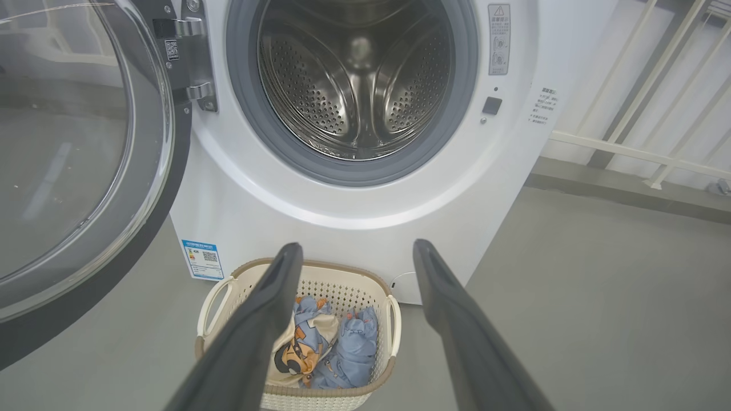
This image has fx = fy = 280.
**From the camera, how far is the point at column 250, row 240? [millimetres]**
Approx. 527 millimetres.

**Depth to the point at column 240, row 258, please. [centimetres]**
Approx. 55.5 centimetres.

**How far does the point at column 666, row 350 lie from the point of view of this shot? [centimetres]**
Approx. 65.0 centimetres.

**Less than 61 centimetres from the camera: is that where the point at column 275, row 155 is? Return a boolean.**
True

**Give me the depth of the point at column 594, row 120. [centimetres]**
Approx. 120.9 centimetres.

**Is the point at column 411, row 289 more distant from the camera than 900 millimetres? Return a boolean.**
False

